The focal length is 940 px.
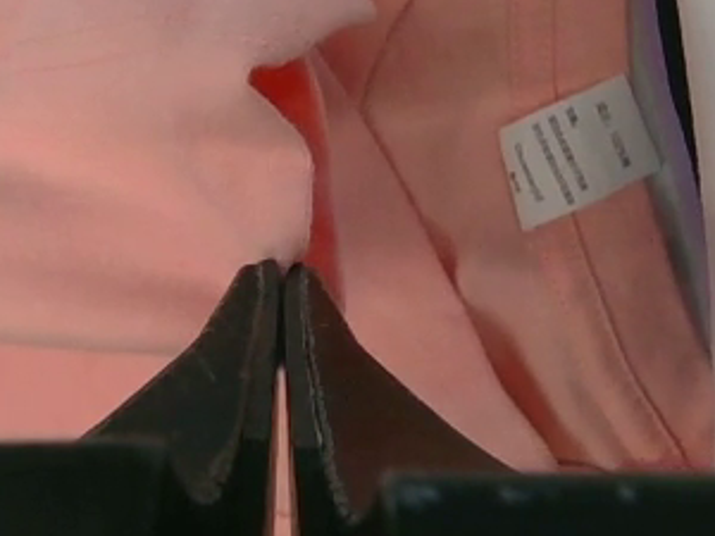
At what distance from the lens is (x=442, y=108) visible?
0.767 ft

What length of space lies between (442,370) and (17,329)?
111 mm

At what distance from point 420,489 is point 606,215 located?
20.1cm

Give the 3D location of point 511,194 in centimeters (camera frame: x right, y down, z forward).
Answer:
(3.7, -1.8, 23.1)

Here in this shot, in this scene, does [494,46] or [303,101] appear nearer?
[303,101]

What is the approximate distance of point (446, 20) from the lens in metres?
0.228

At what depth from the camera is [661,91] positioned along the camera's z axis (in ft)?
0.719

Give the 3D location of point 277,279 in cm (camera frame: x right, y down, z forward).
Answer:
(-1.2, 0.2, 13.8)

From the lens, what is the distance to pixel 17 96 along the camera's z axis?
222 mm

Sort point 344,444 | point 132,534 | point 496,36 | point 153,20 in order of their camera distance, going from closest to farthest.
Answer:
point 132,534, point 344,444, point 153,20, point 496,36

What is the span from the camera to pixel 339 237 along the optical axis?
23.1 cm

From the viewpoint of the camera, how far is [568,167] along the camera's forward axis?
0.224m

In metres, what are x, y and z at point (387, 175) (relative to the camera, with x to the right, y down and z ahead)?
(0.007, -0.024, 0.235)

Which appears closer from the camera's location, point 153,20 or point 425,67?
point 153,20

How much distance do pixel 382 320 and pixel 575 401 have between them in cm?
5.1

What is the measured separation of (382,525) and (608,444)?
0.212m

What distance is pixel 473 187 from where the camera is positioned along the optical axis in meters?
0.233

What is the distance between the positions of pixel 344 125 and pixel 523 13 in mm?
51

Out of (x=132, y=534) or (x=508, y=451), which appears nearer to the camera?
(x=132, y=534)

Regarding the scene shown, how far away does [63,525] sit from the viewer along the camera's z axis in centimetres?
3.3

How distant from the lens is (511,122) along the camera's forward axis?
230 millimetres

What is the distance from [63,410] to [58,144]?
0.103 metres

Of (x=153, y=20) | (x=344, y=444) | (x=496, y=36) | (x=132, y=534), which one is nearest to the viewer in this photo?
(x=132, y=534)
